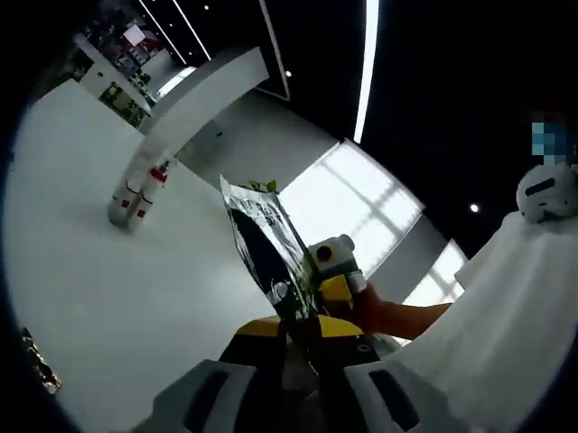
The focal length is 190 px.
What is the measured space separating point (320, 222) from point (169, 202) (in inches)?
86.42

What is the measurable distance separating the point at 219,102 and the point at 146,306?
2980 millimetres

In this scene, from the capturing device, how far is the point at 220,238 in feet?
2.39

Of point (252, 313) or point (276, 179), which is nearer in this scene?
point (252, 313)

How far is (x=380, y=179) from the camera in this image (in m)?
2.62

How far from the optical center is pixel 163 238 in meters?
0.37

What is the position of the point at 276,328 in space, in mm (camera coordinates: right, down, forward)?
(-11, 51, 87)

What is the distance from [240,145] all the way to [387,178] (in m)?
2.41

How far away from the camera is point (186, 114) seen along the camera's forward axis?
1963mm

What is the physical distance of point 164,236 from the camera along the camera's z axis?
0.38 m

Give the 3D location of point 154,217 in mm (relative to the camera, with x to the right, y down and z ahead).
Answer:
(-367, -28, 388)

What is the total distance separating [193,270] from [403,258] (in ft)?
8.62

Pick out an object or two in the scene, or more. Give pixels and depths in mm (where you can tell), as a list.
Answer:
- white bench (117, 298)
- foil sachet (268, 262): 109 mm

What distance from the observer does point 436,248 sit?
7.606ft

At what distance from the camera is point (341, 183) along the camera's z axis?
2670mm

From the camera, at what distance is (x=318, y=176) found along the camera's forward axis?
107.34 inches

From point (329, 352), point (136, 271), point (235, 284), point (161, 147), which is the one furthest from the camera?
point (235, 284)

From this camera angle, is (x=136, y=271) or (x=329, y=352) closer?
(x=329, y=352)
